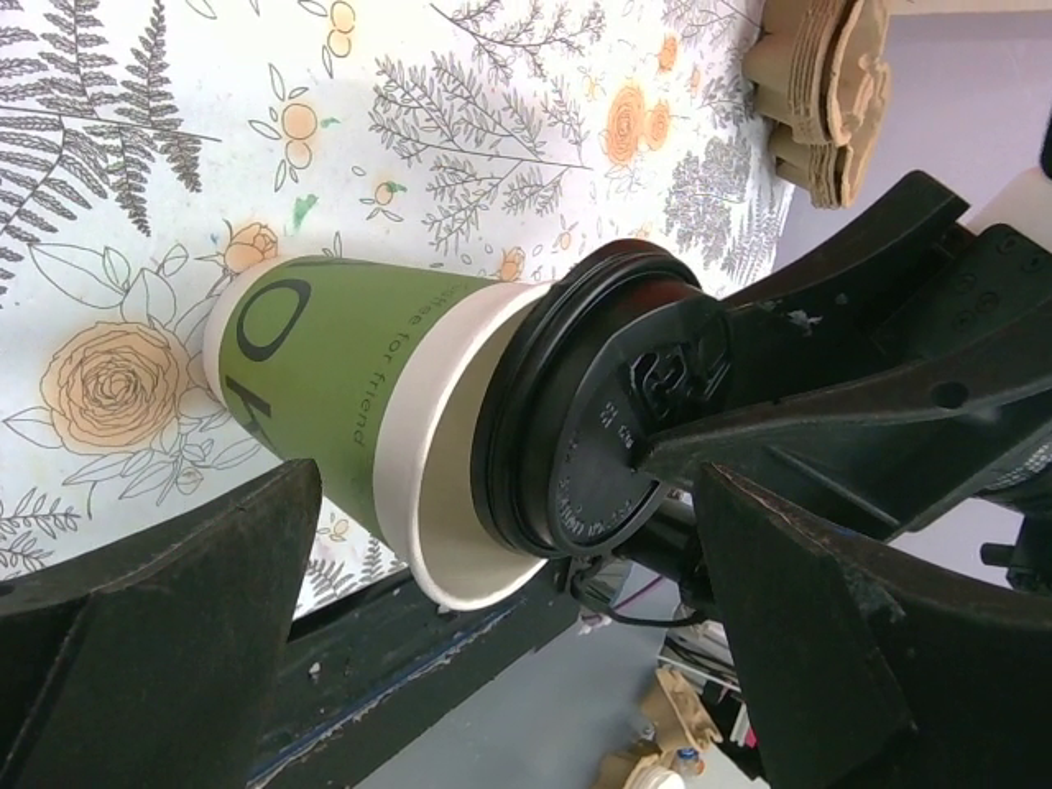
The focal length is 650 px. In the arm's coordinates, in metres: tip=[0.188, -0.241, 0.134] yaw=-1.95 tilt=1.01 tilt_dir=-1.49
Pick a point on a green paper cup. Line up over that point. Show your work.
Green paper cup: pixel (355, 365)
Where the gripper would land: (501, 475)
Gap right in the picture ≈ -0.006 m
Gap up in the picture ≈ 0.020 m
Picture right, in the arm's axes = (cos(yaw), sin(yaw)) = (cos(-1.95), sin(-1.95)) = (-0.370, -0.929)
Picture up, in the arm's axes = (-sin(yaw), cos(yaw)) = (0.929, -0.370)
Move = gap right · picture right + gap up · picture up = -0.006 · (-0.370, -0.929) + 0.020 · (0.929, -0.370) = (0.021, -0.002) m
Goal = tip + move = (0.188, -0.241) + (0.021, -0.002) = (0.209, -0.243) m
Length of the move = √(0.021² + (-0.002)²) = 0.021 m
Lined up to begin with (within 0.02 m)? 0.021 ≥ 0.02, so no
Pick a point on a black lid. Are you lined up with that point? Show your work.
Black lid: pixel (600, 369)
Where the gripper would land: (501, 475)
Gap right in the picture ≈ 0.021 m
Gap up in the picture ≈ 0.023 m
Picture right, in the arm's axes = (cos(yaw), sin(yaw)) = (cos(-1.95), sin(-1.95)) = (-0.370, -0.929)
Picture up, in the arm's axes = (-sin(yaw), cos(yaw)) = (0.929, -0.370)
Move = gap right · picture right + gap up · picture up = 0.021 · (-0.370, -0.929) + 0.023 · (0.929, -0.370) = (0.014, -0.028) m
Goal = tip + move = (0.188, -0.241) + (0.014, -0.028) = (0.202, -0.269) m
Length of the move = √(0.014² + (-0.028)²) = 0.031 m
Lined up (within 0.02 m)? 0.031 ≥ 0.02, so no
